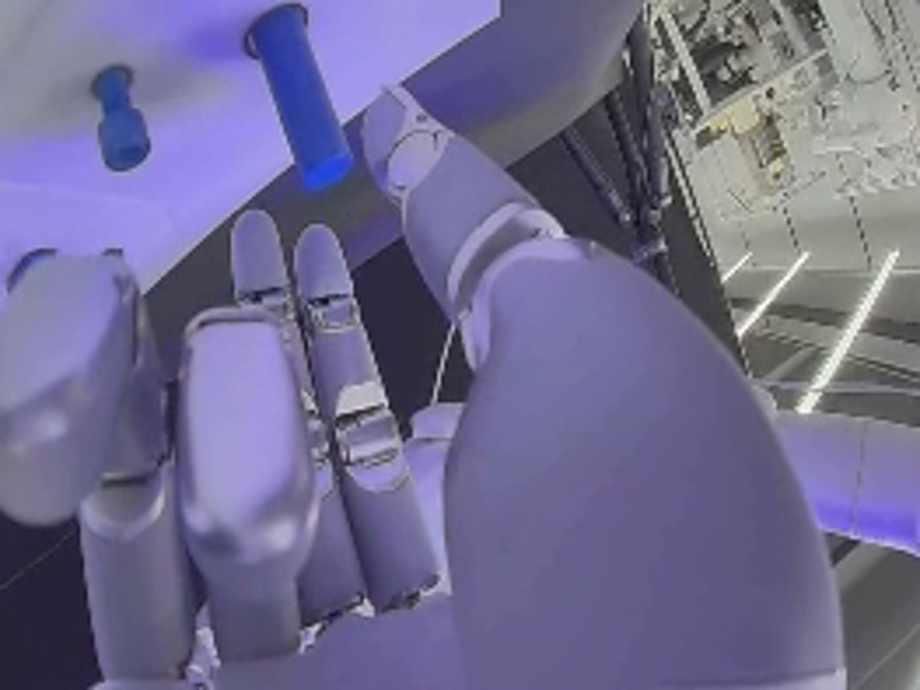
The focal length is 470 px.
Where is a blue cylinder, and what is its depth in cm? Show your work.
Location: (278, 36)
Edges: (270, 12), (328, 189)
Apparent size = sqrt((328 - 270)**2 + (189 - 12)**2) = 186 px
Actual size ~ 4.6 cm
Depth = focal length * actual size / apparent size = 470 * 4.6 / 186 = 11.6 cm
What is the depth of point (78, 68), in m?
0.088
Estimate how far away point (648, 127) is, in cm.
61.0
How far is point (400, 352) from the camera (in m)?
0.698
